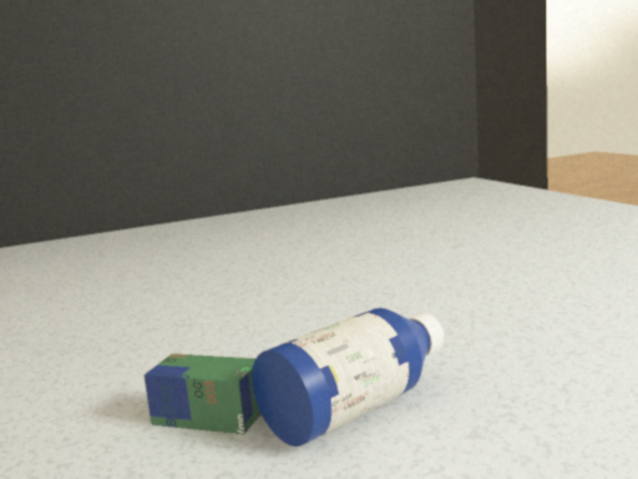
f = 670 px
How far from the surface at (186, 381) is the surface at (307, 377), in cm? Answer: 9
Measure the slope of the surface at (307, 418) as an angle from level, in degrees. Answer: 90
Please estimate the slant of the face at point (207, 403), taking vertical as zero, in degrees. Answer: 0
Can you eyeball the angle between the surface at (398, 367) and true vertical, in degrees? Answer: 7
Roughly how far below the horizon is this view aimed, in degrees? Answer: 13
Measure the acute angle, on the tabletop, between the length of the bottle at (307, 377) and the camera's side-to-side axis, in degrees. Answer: 40
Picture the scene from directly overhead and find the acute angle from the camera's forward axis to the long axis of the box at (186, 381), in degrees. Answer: 70
